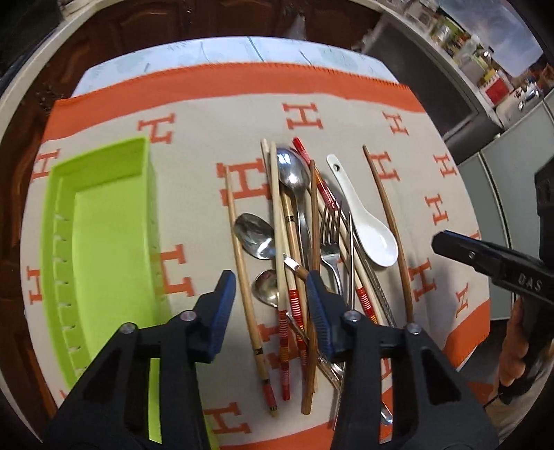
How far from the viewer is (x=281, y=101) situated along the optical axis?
9.39 inches

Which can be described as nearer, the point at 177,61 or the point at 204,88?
the point at 204,88

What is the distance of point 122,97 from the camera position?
20.0 cm

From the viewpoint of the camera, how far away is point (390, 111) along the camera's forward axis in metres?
0.289

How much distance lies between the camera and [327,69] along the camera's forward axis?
0.289 metres

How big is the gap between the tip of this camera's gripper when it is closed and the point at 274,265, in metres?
0.048

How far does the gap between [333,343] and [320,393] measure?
14.5 cm

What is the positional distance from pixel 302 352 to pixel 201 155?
0.205 m

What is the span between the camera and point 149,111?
0.201 metres

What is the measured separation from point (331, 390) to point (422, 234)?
210 millimetres

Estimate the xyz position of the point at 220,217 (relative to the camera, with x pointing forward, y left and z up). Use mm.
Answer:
(182, 44, 0)

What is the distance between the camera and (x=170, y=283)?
0.513ft

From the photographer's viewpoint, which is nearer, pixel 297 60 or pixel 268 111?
pixel 268 111

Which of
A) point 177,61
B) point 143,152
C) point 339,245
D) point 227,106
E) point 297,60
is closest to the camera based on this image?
point 143,152

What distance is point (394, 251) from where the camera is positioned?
0.189 m

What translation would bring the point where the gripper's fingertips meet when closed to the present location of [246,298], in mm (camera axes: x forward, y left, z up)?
(33, 20, -31)

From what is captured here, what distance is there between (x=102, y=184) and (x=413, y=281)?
356mm

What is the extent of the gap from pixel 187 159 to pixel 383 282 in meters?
0.233

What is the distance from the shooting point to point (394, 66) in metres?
0.585

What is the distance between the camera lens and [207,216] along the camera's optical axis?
180 mm

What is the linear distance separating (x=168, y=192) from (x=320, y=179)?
0.482 ft

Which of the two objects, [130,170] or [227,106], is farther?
[227,106]

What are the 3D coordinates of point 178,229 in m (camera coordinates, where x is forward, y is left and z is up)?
(0.172, 0.080, -0.010)

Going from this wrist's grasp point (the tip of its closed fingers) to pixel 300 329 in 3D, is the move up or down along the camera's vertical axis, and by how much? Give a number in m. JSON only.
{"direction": "down", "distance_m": 0.059}

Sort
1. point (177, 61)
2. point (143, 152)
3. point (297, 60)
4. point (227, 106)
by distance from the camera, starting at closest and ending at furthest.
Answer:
1. point (143, 152)
2. point (227, 106)
3. point (177, 61)
4. point (297, 60)

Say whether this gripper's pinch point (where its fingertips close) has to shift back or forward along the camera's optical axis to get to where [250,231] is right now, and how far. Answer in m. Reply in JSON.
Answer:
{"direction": "forward", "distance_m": 0.043}

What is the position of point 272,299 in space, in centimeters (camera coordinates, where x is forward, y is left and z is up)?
(16.6, -0.1, -6.7)
